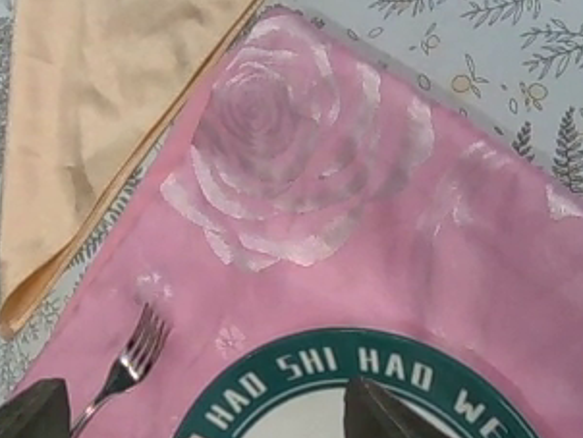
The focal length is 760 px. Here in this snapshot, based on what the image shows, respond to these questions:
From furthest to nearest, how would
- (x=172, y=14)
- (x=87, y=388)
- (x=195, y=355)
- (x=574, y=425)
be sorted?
(x=172, y=14) > (x=87, y=388) > (x=195, y=355) > (x=574, y=425)

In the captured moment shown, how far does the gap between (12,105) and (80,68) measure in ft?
0.183

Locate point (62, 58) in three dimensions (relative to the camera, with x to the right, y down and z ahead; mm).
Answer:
(-148, -103, 490)

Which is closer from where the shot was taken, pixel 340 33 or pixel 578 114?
pixel 578 114

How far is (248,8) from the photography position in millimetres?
427

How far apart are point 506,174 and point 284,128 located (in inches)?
4.37

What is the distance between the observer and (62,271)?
45.2 centimetres

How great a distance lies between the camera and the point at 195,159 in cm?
41.0

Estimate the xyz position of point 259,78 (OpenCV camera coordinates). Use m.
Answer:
(-0.017, -0.069, 0.383)

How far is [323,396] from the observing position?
1.135 feet

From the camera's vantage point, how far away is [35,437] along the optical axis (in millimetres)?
115

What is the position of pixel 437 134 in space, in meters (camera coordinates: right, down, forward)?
(0.061, -0.035, 0.337)

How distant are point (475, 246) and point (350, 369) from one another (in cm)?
7.6

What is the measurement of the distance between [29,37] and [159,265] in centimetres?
20.4

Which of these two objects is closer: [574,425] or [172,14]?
[574,425]

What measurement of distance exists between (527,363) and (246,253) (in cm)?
14.8

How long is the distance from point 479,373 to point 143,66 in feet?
0.872

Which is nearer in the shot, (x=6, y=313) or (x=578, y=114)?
(x=578, y=114)

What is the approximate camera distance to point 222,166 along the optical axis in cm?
40.0

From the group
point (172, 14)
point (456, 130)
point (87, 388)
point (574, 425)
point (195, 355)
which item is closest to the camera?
point (574, 425)

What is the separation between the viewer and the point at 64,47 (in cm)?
49.1

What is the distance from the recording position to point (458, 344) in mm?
324

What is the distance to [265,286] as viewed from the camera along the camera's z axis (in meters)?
0.378
